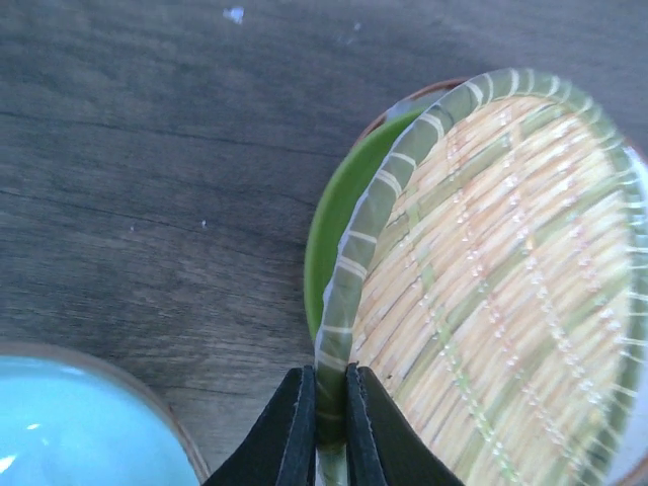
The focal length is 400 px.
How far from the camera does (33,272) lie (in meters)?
0.162

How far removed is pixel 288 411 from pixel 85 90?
0.177 m

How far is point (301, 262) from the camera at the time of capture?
18.6 centimetres

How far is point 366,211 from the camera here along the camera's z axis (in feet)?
0.288

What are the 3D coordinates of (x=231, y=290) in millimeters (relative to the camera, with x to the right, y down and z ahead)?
(-43, 20, 178)

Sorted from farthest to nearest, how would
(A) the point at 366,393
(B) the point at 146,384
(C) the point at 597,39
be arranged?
(C) the point at 597,39
(B) the point at 146,384
(A) the point at 366,393

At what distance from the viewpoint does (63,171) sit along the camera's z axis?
169 millimetres

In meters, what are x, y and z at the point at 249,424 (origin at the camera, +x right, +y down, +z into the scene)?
(-0.034, 0.078, 0.172)

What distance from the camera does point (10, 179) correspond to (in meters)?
0.164

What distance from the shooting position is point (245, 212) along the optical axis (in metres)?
0.184

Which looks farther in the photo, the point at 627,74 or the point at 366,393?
the point at 627,74

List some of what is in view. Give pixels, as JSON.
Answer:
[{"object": "lime green plate", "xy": [339, 218]}]

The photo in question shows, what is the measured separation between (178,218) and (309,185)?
0.204ft

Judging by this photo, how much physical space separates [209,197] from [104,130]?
0.178 ft

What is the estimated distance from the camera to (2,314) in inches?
6.20

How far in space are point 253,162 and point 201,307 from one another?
0.071 metres

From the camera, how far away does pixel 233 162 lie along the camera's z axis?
0.186 meters

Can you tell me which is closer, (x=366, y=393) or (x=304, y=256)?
(x=366, y=393)
